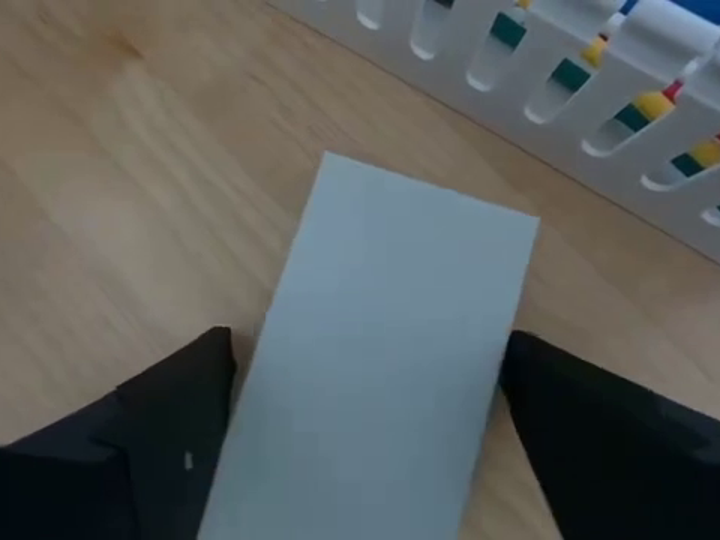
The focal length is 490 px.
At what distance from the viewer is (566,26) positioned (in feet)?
0.298

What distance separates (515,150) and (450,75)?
0.93 inches

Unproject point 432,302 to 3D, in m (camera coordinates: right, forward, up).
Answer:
(0.014, 0.095, -0.006)

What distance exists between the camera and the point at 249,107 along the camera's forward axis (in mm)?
112

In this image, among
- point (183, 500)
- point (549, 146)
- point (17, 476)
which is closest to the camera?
point (17, 476)

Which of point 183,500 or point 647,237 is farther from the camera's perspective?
point 647,237

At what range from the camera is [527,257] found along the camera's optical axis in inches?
3.82

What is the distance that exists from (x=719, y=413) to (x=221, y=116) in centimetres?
13.1

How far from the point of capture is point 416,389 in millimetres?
92

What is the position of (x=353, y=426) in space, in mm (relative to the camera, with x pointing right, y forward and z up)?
(-1, 90, -29)

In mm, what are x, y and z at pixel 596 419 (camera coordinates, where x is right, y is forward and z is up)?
(35, 77, -23)

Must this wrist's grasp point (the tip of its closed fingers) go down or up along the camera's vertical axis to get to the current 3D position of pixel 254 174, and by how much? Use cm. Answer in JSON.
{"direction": "up", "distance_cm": 4.1}

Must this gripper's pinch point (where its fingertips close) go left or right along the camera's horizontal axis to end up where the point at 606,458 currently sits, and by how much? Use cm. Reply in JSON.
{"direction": "right", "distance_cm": 3.6}

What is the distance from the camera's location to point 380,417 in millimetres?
91

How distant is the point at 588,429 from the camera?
3.10 inches

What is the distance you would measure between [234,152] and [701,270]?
0.369ft

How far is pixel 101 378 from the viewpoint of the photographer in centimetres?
10.2

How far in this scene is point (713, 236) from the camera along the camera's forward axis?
0.377ft

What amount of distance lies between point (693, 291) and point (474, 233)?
0.061m

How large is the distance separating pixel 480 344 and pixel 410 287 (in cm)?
1.7

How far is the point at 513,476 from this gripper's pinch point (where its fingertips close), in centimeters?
4.4

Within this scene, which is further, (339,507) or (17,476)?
(339,507)

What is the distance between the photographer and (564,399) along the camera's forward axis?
0.277ft

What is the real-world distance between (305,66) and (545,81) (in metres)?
0.053

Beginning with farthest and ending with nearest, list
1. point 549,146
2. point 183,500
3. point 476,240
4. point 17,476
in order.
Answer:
point 549,146, point 476,240, point 183,500, point 17,476

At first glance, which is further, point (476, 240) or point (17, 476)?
point (476, 240)

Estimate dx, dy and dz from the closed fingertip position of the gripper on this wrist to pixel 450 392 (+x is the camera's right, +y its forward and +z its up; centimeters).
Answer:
(1.6, -1.7, -0.4)
